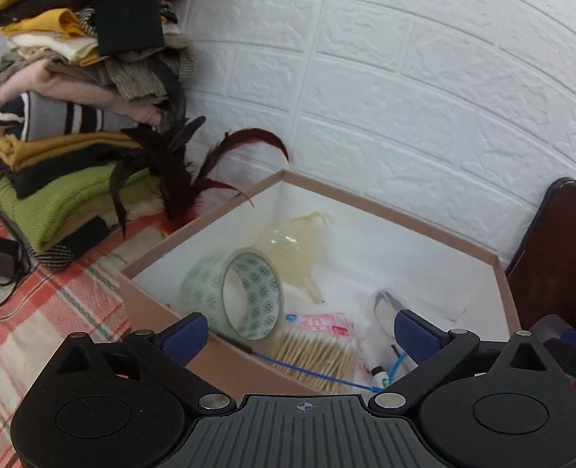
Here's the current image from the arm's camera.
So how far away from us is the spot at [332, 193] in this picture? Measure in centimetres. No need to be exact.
37cm
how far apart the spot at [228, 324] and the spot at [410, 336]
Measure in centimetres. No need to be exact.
15cm
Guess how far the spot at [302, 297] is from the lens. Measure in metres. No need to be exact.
0.36m
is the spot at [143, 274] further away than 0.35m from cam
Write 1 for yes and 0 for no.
0
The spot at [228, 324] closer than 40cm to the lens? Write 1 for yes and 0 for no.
1
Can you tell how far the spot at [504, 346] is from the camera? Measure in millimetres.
70mm
